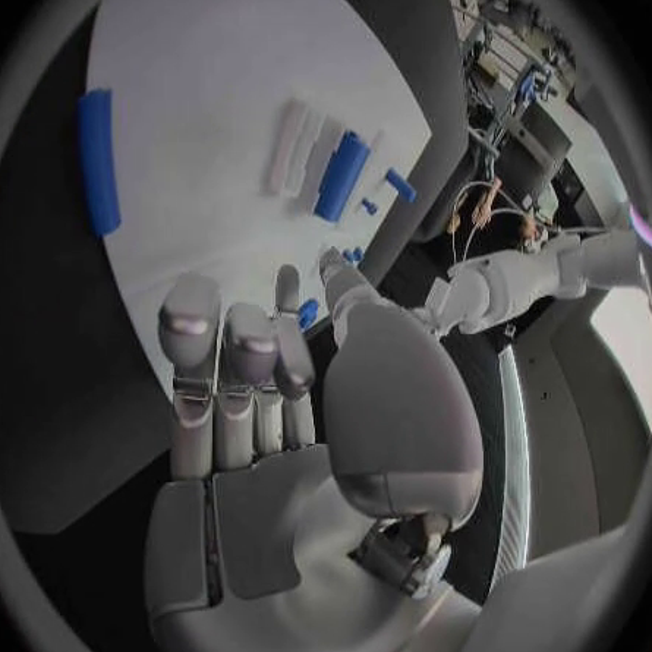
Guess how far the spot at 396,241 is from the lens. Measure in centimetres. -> around 57 centimetres
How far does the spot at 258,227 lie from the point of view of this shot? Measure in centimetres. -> around 15 centimetres
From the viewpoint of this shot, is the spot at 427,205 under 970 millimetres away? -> yes
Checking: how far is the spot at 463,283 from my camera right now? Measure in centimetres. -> around 33 centimetres
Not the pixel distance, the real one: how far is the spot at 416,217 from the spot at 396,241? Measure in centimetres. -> around 10 centimetres
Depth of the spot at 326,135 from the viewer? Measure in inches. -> around 5 inches
